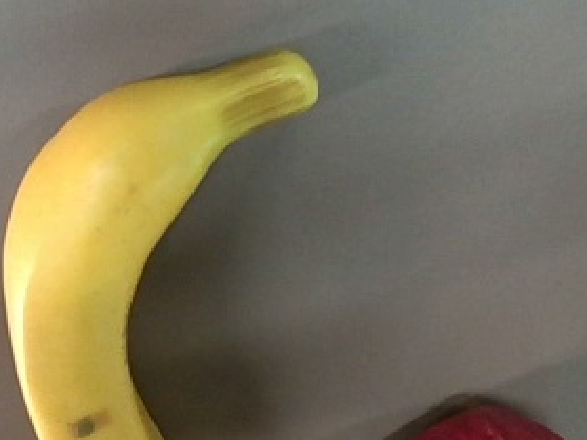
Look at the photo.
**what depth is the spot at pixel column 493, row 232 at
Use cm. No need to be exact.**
22 centimeters

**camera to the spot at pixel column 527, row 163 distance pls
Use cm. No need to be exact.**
22 centimeters

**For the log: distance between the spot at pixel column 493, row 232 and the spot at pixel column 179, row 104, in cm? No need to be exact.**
9 centimeters

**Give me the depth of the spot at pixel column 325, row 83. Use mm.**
204 millimeters

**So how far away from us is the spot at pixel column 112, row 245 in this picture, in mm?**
172 millimeters

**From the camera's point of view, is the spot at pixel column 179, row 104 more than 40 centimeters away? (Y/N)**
N

